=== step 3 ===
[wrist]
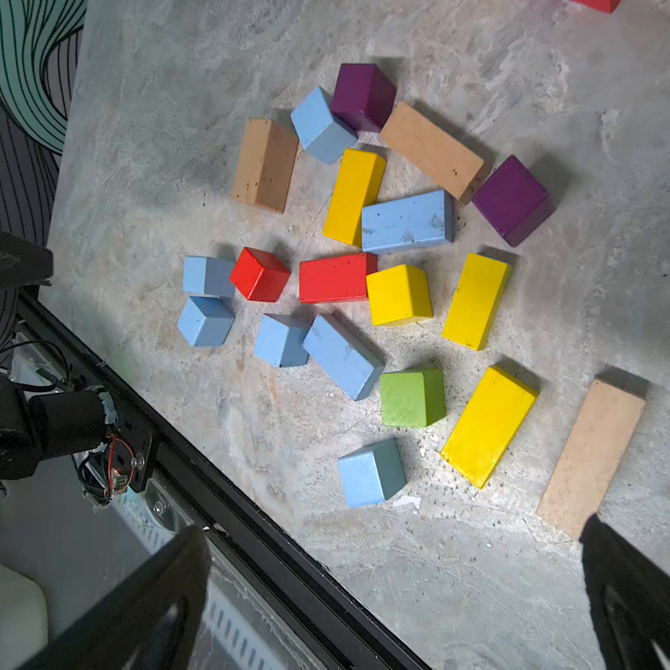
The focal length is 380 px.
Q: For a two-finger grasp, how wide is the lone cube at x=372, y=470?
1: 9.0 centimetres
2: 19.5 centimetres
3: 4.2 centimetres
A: 3
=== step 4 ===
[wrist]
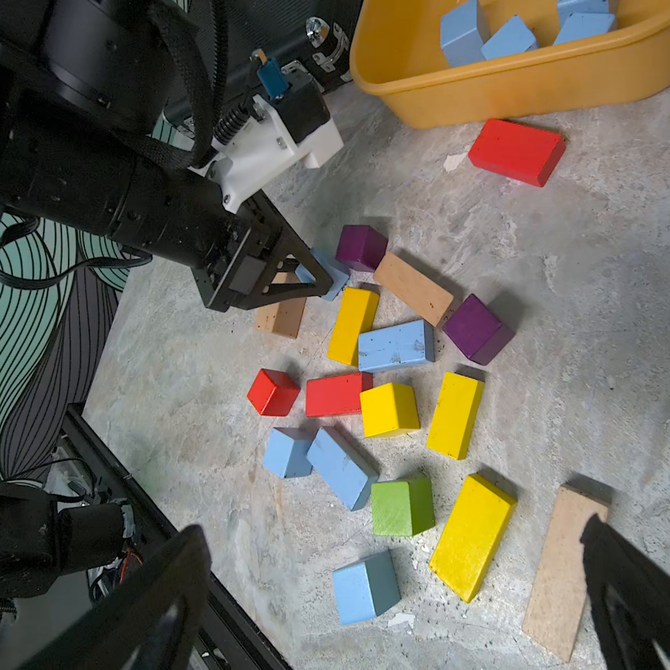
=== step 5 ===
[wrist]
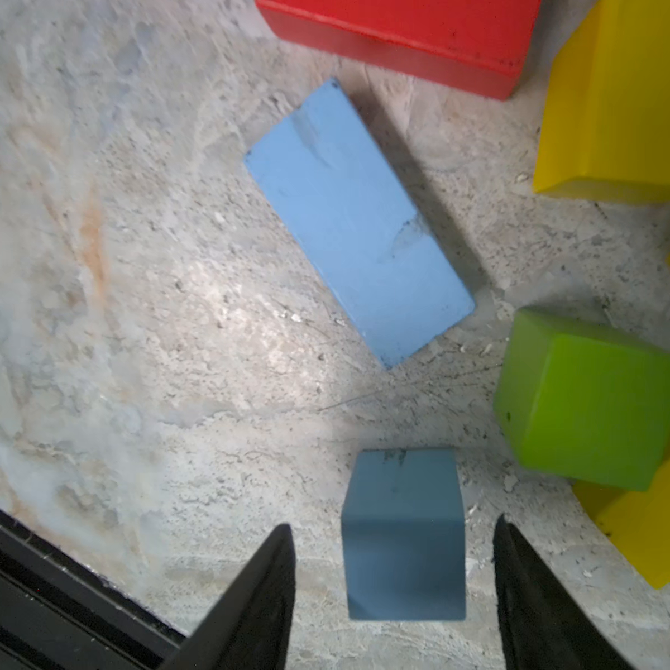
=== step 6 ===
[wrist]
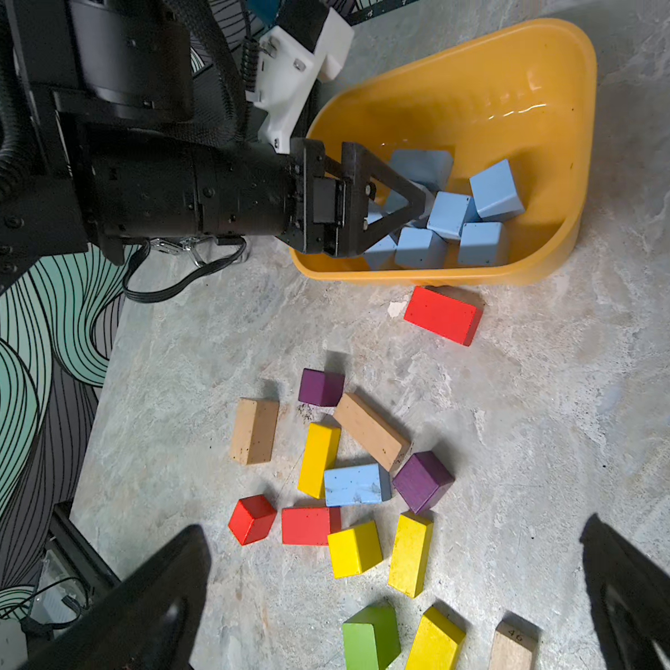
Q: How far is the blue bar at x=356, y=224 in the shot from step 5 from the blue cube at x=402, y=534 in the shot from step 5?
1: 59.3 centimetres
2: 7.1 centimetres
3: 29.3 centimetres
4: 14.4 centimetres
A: 2
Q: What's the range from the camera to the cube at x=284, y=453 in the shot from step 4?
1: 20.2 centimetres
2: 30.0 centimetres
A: 2
